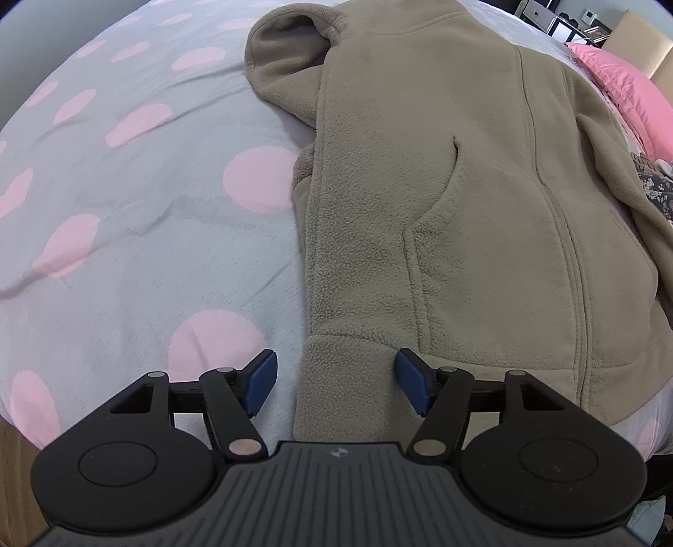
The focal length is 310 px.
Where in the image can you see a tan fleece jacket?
(442, 202)

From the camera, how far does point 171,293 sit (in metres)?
0.187

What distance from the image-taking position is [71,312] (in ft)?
0.551

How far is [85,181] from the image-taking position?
211 millimetres

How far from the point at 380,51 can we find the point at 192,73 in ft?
0.746

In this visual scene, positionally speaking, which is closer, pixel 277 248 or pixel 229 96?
pixel 277 248

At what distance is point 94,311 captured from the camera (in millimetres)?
172

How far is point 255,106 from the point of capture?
0.267 metres

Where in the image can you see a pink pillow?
(627,88)

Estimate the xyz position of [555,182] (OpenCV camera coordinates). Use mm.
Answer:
(232, -106, 270)

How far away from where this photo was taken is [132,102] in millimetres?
261

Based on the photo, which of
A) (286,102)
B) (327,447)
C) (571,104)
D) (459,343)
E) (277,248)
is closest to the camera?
(327,447)

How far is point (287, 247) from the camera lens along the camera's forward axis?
0.212m

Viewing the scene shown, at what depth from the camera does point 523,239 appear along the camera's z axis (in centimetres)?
22.4

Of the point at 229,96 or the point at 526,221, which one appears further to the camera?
the point at 229,96

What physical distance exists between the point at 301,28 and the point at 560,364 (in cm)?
40.5

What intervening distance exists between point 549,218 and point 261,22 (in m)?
0.357

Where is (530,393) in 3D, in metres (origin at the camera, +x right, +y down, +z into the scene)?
(0.060, 0.035, 0.082)

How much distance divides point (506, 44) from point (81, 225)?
1.835ft
